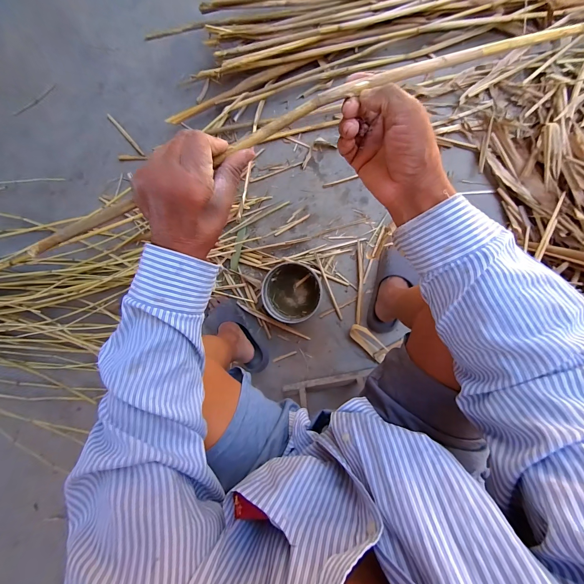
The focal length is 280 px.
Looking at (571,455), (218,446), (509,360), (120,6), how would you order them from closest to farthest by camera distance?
(571,455)
(509,360)
(218,446)
(120,6)

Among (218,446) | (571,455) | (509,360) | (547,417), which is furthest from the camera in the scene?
(218,446)

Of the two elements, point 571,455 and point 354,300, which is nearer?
point 571,455

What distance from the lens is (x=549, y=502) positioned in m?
0.193

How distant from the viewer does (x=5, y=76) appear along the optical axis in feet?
2.937

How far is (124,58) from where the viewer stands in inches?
33.15

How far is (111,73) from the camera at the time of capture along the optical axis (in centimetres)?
85.7

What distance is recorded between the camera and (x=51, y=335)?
2.846 ft

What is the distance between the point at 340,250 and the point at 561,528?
69.1cm

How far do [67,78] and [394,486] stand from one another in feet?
4.313

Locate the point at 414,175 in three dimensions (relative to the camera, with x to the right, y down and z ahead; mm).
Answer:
(115, -110, 267)

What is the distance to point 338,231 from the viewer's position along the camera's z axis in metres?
0.810

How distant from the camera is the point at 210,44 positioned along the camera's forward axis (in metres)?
0.737

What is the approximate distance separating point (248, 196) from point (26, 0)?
90.1 centimetres

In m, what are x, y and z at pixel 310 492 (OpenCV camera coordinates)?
(0.019, 0.208, 0.296)

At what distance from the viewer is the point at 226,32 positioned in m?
0.695

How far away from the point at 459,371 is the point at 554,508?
5.94 inches

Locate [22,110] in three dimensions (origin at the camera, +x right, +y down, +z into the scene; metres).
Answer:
(-0.846, -0.571, 0.896)

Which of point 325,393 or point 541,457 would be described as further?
point 325,393

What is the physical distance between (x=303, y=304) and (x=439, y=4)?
816 millimetres

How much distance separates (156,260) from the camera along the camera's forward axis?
0.905 feet

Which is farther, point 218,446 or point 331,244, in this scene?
point 331,244

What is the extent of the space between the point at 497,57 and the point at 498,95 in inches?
3.42
